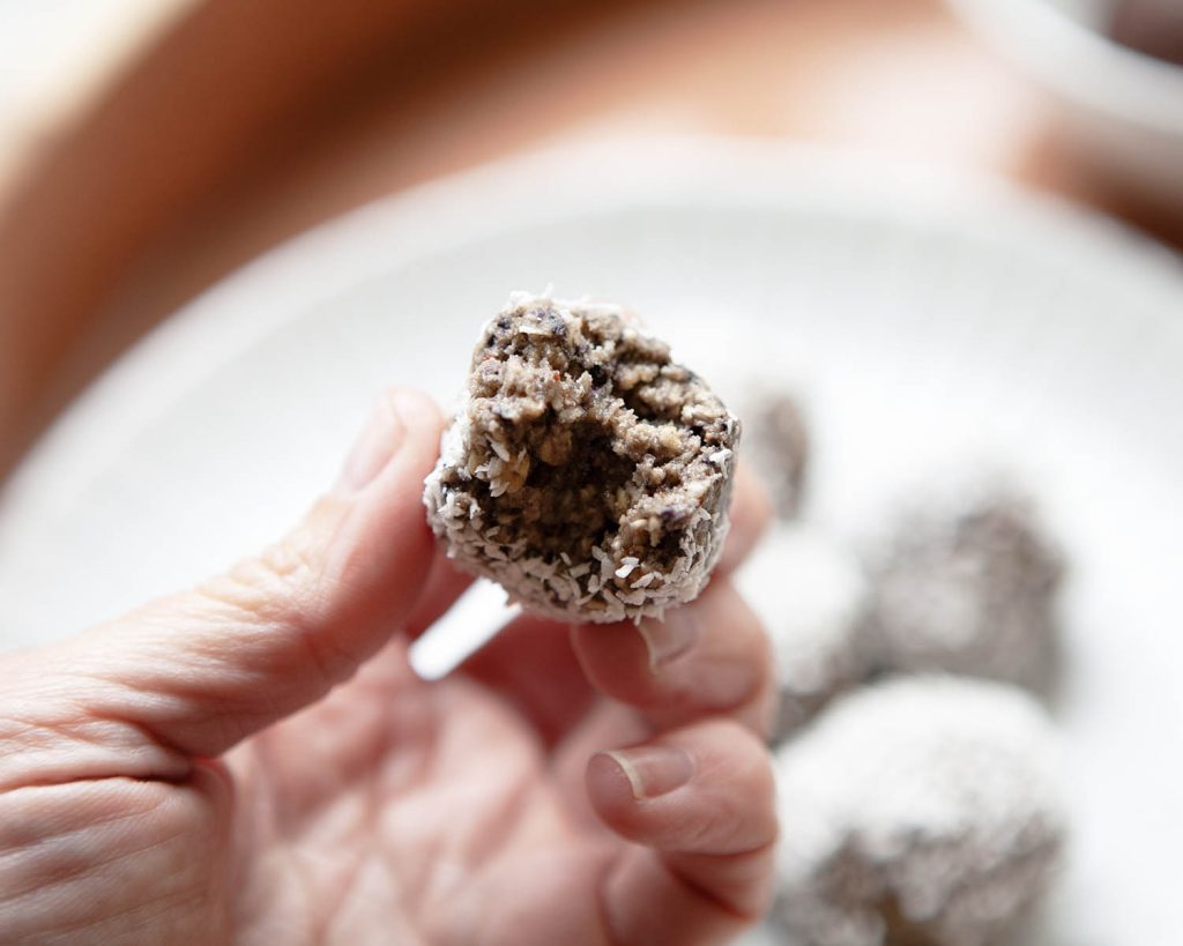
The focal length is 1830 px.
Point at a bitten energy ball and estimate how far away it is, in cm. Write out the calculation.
Pixel: (585, 464)
Endpoints: (511, 297), (650, 613)
Apparent size = √((650 − 511)² + (613 − 297)²) = 345 px
Real size ≈ 3.5 cm
Depth = focal length × real size ÷ apparent size = 1830 × 3.5 ÷ 345 = 18.6 cm
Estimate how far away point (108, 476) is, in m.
0.303
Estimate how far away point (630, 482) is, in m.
0.185
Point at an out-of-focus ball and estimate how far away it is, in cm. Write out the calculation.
Pixel: (968, 590)
Endpoints: (869, 647), (1050, 543)
Apparent size = √((1050 − 869)² + (647 − 543)²) = 209 px
Real size ≈ 3.1 cm
Depth = focal length × real size ÷ apparent size = 1830 × 3.1 ÷ 209 = 27.1 cm
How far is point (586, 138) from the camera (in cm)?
36.3
